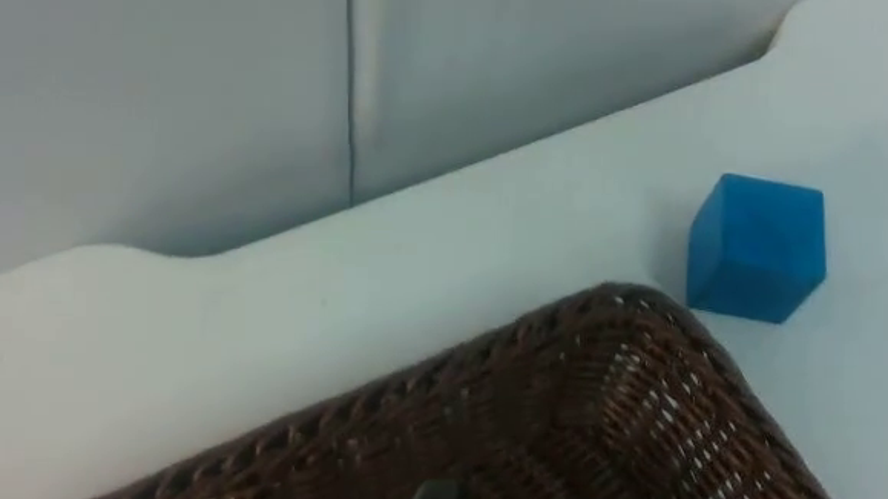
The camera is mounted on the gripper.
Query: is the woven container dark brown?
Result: Yes, it's dark brown.
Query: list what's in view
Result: blue cube, brown wicker basket
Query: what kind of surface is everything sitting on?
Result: a plain white surface
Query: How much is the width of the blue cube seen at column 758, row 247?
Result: About 0.069 m.
